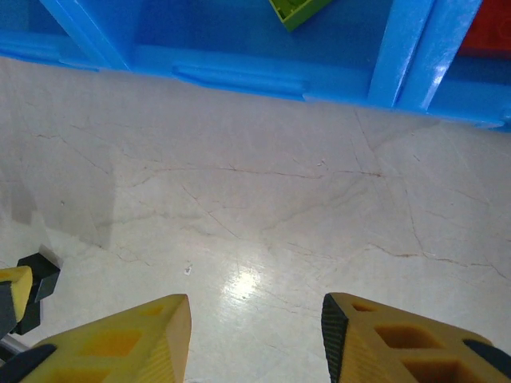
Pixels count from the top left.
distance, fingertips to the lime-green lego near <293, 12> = 162mm
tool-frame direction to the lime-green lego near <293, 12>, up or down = up
